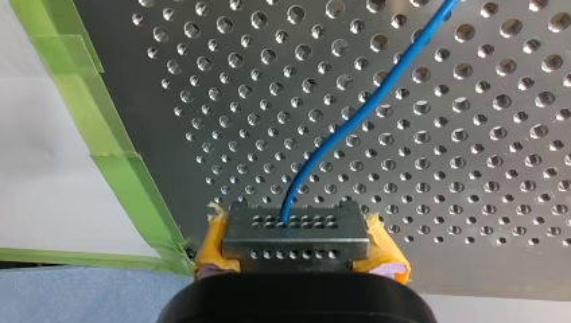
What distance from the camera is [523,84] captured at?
210mm

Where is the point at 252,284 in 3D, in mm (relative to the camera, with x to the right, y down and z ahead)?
(-8, 24, 89)

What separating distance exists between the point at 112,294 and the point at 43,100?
25.7 centimetres

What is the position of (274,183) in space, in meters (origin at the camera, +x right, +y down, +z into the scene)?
(-0.010, 0.008, 0.294)

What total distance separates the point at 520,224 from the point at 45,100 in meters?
0.339

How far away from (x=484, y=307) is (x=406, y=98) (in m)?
0.220

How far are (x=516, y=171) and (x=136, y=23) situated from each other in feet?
0.786

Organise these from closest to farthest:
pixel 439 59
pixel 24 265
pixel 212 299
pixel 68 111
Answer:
pixel 212 299 → pixel 439 59 → pixel 68 111 → pixel 24 265

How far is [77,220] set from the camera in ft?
1.260

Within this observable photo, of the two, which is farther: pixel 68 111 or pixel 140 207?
pixel 140 207

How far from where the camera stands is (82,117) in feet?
0.960

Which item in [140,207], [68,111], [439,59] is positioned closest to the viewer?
[439,59]

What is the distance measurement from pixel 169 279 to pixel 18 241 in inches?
6.71

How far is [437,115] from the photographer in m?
0.231

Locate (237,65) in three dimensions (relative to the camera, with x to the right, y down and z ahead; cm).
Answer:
(-2.9, -6.3, 23.8)

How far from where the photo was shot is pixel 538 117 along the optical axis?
0.219 metres

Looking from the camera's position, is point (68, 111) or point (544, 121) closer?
point (544, 121)

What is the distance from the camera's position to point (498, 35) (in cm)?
19.6

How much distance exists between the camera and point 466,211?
274mm

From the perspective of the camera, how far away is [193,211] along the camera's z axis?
1.104 ft

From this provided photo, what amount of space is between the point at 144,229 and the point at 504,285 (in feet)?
0.998

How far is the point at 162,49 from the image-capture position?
24.1cm

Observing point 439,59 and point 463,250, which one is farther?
point 463,250
